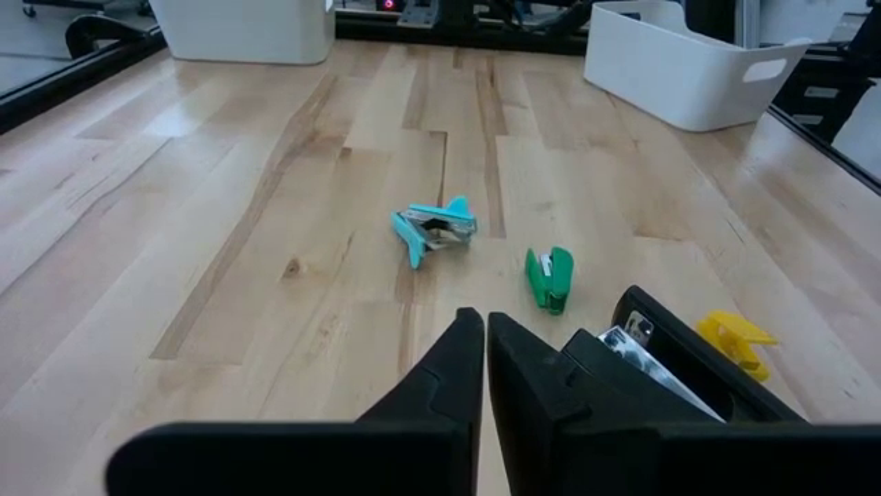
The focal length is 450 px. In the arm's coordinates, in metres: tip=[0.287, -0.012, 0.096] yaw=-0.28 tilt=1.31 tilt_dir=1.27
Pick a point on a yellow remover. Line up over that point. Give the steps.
Yellow remover: at (735, 335)
Going straight down, the gripper lands at: (459, 477)
Error right in the picture ≈ 0.126 m
Error up in the picture ≈ 0.063 m
Picture right, in the arm's axes = (cos(yaw), sin(yaw)) = (cos(-0.28), sin(-0.28)) = (0.961, -0.276)
Picture up, in the arm's axes = (-sin(yaw), cos(yaw)) = (0.276, 0.961)
Move = error right · picture right + error up · picture up = 0.126 · (0.961, -0.276) + 0.063 · (0.276, 0.961) = (0.138, 0.026) m
New position = tip + move = (0.287, -0.012) + (0.138, 0.026) = (0.425, 0.014) m
Distance to move = √(0.138² + 0.026²) = 0.140 m
Lined up before moving (within 0.02 m)? 0.140 ≥ 0.02, so no
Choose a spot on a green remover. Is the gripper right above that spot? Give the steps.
Green remover: at (551, 276)
Going straight down, the gripper lands at: (459, 477)
Error right in the picture ≈ 0.046 m
Error up in the picture ≈ 0.096 m
Picture right, in the arm's axes = (cos(yaw), sin(yaw)) = (cos(-0.28), sin(-0.28)) = (0.961, -0.276)
Picture up, in the arm's axes = (-sin(yaw), cos(yaw)) = (0.276, 0.961)
Move = error right · picture right + error up · picture up = 0.046 · (0.961, -0.276) + 0.096 · (0.276, 0.961) = (0.071, 0.080) m
New position = tip + move = (0.287, -0.012) + (0.071, 0.080) = (0.358, 0.068) m
Distance to move = √(0.071² + 0.080²) = 0.107 m
Lined up (within 0.02 m)? 0.107 ≥ 0.02, so no
